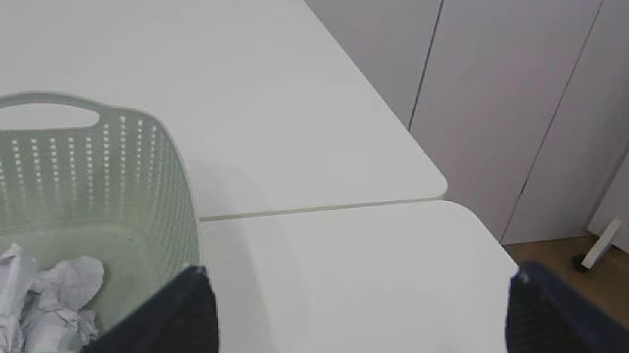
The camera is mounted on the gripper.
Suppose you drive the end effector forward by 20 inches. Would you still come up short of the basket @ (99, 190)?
No.
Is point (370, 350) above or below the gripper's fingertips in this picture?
Below.
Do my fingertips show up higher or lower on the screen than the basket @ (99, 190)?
Lower.
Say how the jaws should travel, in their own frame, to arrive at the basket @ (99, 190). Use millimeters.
182 millimeters to the left, 111 millimeters down and 262 millimeters forward.
